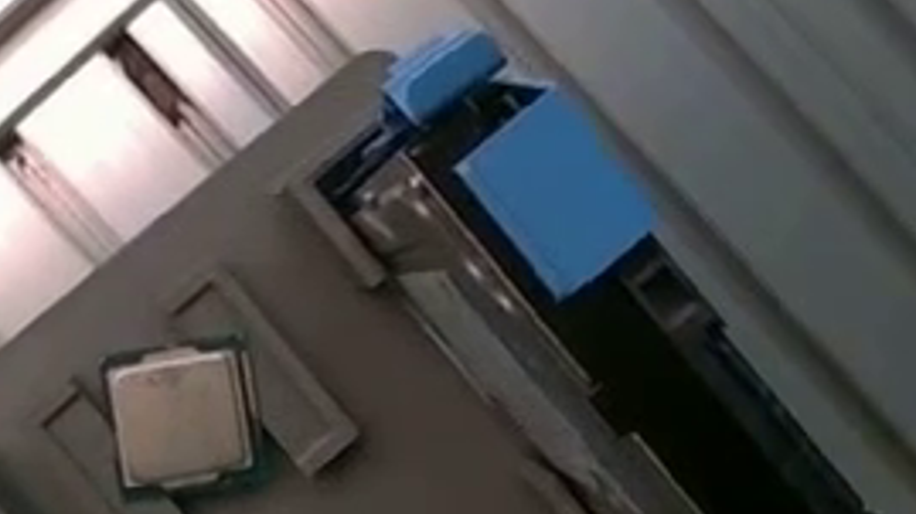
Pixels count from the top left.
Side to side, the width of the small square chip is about 4cm.
